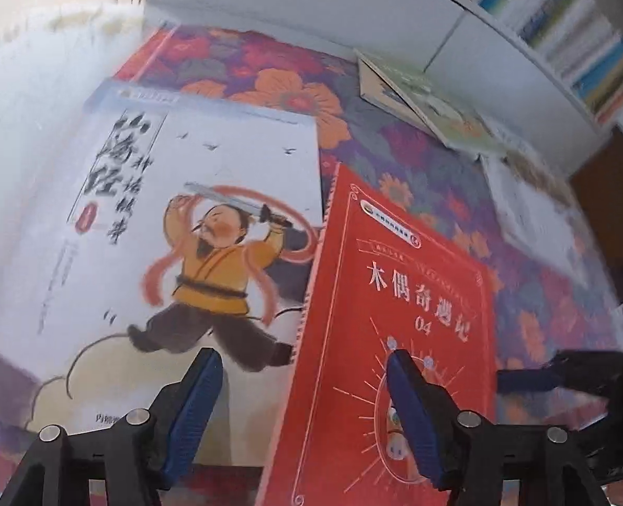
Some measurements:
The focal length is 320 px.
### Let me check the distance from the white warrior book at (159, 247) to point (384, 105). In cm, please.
29.6

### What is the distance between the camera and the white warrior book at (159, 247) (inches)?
5.3

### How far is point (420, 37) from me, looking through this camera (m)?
0.438

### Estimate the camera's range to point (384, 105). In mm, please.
329

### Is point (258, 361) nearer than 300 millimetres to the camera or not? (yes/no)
Yes.

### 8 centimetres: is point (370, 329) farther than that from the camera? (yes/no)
Yes.

